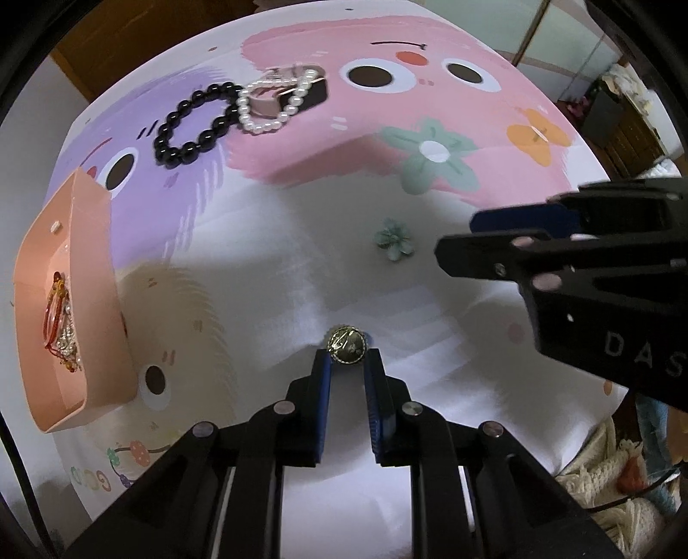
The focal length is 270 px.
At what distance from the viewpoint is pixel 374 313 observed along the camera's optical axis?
0.132 metres

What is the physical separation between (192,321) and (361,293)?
9.6cm

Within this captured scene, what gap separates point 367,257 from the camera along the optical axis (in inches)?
5.44

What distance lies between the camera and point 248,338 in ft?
0.427

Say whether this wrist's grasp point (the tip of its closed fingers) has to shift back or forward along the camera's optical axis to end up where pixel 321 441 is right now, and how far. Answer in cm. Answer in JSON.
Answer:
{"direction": "back", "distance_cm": 5.7}

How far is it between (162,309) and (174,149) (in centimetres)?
11.6

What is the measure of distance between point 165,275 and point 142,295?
2.3 centimetres

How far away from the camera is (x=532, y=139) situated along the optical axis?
0.534 feet

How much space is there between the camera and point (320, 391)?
9.2cm

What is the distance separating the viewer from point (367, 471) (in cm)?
11.5

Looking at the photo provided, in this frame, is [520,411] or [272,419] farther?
[520,411]

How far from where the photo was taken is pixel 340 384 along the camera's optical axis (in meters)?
0.125

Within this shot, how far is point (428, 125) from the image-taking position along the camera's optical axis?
0.525 ft

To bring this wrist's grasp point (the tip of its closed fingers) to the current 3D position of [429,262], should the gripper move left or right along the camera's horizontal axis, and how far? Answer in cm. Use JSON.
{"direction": "right", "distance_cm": 4.8}

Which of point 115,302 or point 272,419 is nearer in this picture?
point 272,419

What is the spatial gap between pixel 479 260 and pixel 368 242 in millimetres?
64

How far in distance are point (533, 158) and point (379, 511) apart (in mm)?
277

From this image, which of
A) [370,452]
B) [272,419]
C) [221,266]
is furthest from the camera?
[221,266]

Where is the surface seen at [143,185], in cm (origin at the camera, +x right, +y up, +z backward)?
(-15.6, 8.4, -15.2)

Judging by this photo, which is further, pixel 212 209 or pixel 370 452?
pixel 212 209

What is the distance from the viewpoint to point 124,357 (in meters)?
0.120

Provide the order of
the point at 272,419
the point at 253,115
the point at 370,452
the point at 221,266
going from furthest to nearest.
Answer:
the point at 253,115, the point at 221,266, the point at 370,452, the point at 272,419

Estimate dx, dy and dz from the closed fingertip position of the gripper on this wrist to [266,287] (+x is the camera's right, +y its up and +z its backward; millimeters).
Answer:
(-39, 37, -5)

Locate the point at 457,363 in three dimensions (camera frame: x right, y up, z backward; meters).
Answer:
(0.060, -0.037, -0.126)

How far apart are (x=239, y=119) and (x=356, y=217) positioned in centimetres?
12.4

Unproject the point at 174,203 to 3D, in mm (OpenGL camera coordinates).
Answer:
(-115, 60, -148)

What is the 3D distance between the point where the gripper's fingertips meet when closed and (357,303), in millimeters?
30
